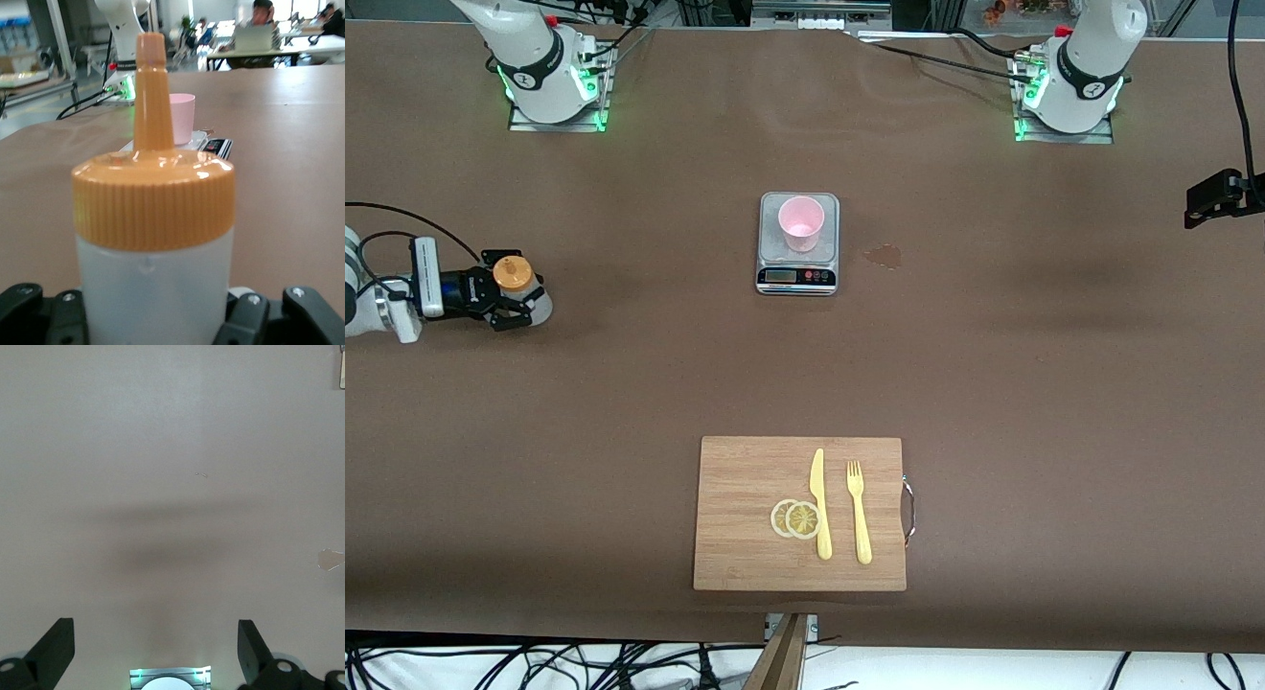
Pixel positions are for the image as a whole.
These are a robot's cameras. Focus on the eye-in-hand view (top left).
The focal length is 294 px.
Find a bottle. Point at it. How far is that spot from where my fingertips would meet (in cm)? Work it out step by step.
Where the fingertips would meet: at (169, 271), depth ≈ 16.4 cm
Bottle: at (153, 209), depth ≈ 6.7 cm
Ahead = object depth - fingertip depth = 6.7 - 16.4 = -9.7 cm
Right of the fingertips ≈ 0.3 cm
Down from the fingertips ≈ -5.0 cm
Total distance = √(ahead² + right² + down²) = √((-9.7)² + 0.3² + (-5.0)²) = 10.9 cm
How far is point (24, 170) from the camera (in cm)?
59.6
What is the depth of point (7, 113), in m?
1.484
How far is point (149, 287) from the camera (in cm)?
6.8
